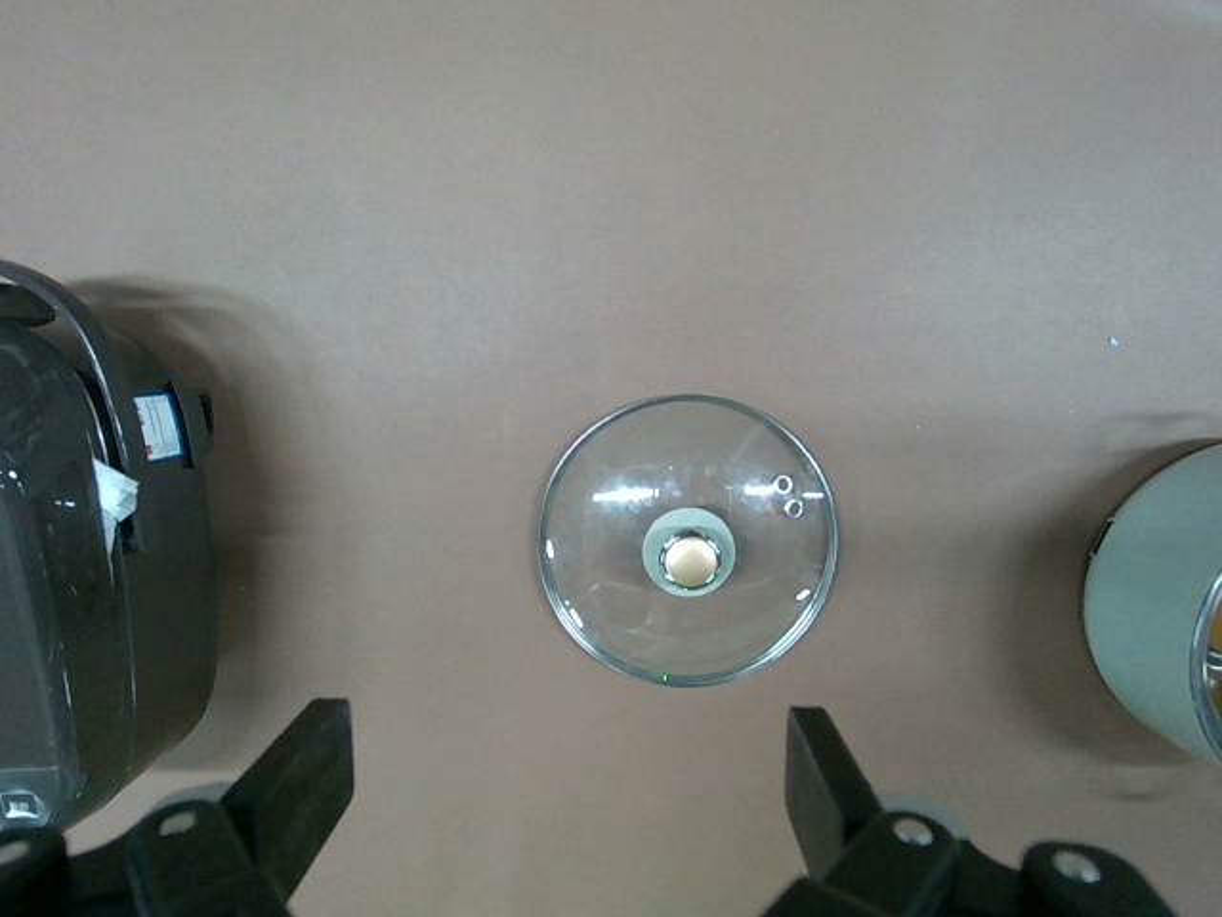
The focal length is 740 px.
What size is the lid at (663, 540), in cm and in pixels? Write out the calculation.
Real size: about 23.8 cm
Edge pixels: (541, 540), (837, 540)
Apparent size = 837 - 541 = 296 px
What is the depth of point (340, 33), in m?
0.556
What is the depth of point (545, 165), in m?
0.564
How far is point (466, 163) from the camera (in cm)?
56.5
